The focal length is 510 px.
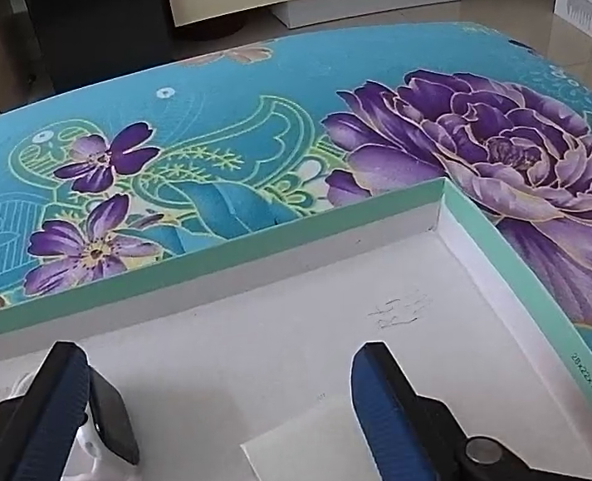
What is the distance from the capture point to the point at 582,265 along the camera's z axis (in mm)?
221

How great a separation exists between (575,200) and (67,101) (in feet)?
1.149

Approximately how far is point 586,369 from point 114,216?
239mm

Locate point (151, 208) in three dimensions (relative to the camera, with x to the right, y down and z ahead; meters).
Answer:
(-0.078, -0.017, 0.267)

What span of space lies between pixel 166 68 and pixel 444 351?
0.287 meters

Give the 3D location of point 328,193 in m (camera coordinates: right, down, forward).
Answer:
(0.017, -0.025, 0.266)

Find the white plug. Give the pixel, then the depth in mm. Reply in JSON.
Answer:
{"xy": [306, 473], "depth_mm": 144}

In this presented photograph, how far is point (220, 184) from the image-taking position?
27.6cm

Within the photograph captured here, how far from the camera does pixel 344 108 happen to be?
1.027 ft

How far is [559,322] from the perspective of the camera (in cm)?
17.5

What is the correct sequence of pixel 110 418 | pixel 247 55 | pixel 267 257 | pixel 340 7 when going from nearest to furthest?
pixel 110 418 < pixel 267 257 < pixel 247 55 < pixel 340 7

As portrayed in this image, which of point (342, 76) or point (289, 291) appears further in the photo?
point (342, 76)

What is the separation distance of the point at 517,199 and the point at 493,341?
90 mm

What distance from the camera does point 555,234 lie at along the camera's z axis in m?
0.236

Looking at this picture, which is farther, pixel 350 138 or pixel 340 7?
pixel 340 7

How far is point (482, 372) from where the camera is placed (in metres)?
0.191

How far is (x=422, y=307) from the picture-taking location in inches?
8.46

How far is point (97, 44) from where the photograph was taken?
1.104m
